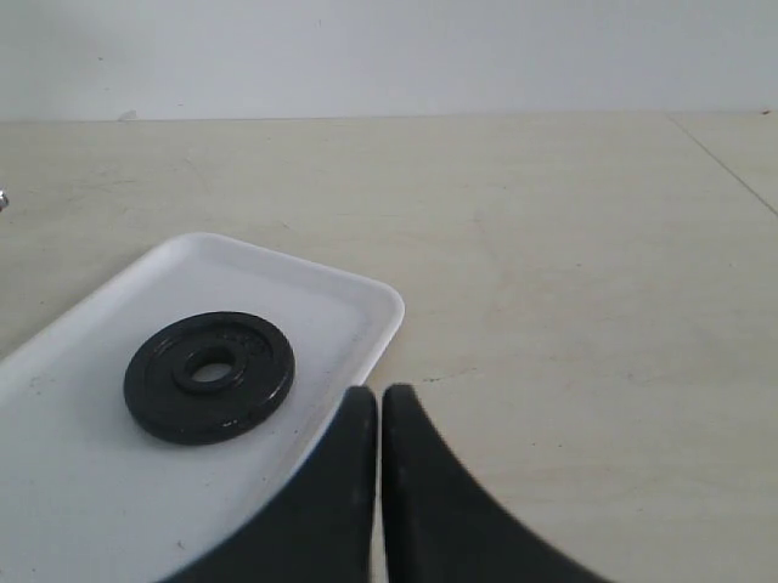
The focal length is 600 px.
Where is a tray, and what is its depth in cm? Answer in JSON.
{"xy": [310, 305], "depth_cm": 40.7}
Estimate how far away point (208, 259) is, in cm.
44.9
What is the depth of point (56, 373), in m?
0.356
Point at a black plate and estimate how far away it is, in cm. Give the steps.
Pixel: (209, 375)
Opposite edges: (132, 416), (285, 339)
Size in pixels = √((285 − 132)² + (416 − 339)²) = 171 px
True size ≈ 9.1 cm
Depth = focal length × true size ÷ size in pixels = 600 × 9.1 ÷ 171 = 31.9 cm
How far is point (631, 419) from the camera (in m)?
0.333
